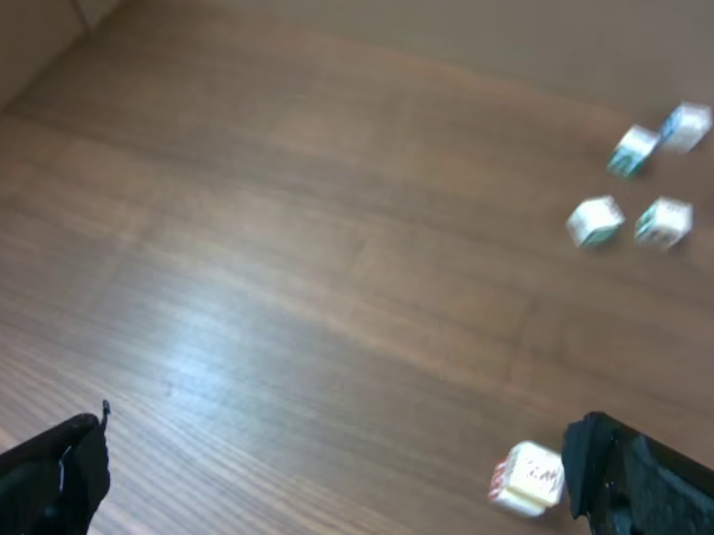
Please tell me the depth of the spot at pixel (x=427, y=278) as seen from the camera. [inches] 17.8 inches
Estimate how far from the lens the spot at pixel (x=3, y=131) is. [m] 0.539 metres
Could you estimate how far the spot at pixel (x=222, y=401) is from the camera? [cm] 39.4 centimetres
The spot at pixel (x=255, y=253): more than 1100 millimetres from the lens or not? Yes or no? no
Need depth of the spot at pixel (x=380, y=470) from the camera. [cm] 37.0 centimetres
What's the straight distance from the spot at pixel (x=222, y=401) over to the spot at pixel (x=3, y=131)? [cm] 42.4 centimetres
